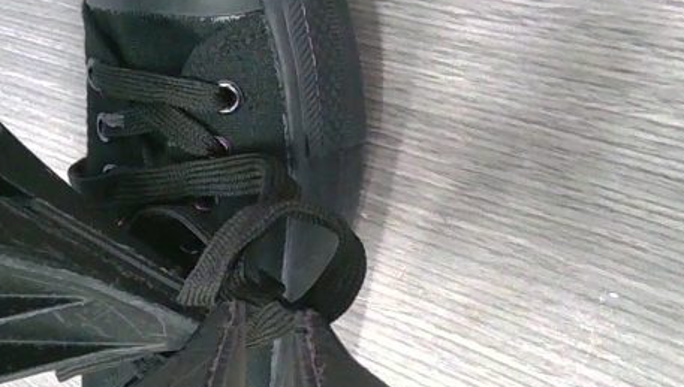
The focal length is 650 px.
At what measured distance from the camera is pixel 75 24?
25.5 cm

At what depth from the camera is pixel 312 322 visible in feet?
0.412

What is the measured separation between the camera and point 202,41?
0.566ft

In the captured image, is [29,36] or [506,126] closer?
[506,126]

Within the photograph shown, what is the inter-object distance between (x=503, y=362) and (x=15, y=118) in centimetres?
23.5

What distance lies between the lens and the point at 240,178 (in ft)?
0.591

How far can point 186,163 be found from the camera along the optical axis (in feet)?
0.606

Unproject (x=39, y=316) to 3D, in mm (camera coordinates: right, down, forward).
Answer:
(-80, 32, 163)

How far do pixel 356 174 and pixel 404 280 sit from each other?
38 millimetres

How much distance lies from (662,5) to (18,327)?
0.586 feet

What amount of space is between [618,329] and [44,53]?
0.239 m

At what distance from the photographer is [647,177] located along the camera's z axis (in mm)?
166

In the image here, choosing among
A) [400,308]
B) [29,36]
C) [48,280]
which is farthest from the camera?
[29,36]

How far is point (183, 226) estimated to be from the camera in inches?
7.32

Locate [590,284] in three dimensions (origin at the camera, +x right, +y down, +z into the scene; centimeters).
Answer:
(6.6, 2.5, 17.7)

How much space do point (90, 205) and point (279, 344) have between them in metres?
0.070

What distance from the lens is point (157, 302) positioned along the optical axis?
0.163 m

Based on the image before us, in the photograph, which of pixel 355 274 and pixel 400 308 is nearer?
pixel 355 274

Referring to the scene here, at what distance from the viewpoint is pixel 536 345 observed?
188 millimetres

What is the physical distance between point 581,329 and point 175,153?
12.4 cm

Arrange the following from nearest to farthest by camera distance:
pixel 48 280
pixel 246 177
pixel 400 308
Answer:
pixel 48 280, pixel 246 177, pixel 400 308

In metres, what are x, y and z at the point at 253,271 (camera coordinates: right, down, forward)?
(-0.024, 0.021, 0.174)
